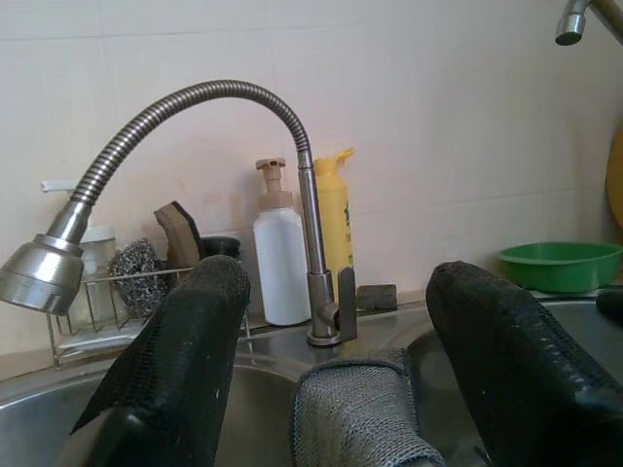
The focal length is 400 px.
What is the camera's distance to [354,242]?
53.3cm

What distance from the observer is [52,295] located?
0.222 m

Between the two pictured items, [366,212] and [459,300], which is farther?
[366,212]

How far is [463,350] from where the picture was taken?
0.274ft

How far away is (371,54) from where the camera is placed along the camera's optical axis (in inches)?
20.45

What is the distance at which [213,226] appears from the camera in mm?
495

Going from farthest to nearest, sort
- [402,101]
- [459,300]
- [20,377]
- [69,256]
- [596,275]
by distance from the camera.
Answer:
[402,101] > [596,275] > [20,377] > [69,256] > [459,300]

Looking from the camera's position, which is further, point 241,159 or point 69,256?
point 241,159

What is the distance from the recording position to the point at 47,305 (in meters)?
0.220

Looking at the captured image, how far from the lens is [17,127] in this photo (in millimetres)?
446

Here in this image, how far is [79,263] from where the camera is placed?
23.8 centimetres

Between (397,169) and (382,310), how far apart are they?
0.190 m

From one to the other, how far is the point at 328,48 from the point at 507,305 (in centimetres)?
50.4

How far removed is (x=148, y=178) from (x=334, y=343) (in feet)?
0.955

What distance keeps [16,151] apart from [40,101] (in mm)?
63

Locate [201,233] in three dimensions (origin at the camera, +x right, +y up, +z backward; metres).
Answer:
(-0.140, -0.001, -0.493)

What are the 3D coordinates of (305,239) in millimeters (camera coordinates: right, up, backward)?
(-9, -8, -413)

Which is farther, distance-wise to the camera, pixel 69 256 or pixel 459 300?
pixel 69 256

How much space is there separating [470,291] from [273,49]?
19.18 inches

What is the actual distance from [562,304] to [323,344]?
0.289 meters

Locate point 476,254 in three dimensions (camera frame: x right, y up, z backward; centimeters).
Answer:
(23.7, -3.3, -57.7)

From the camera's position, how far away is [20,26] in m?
0.441

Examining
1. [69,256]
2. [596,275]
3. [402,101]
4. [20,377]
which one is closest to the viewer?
[69,256]
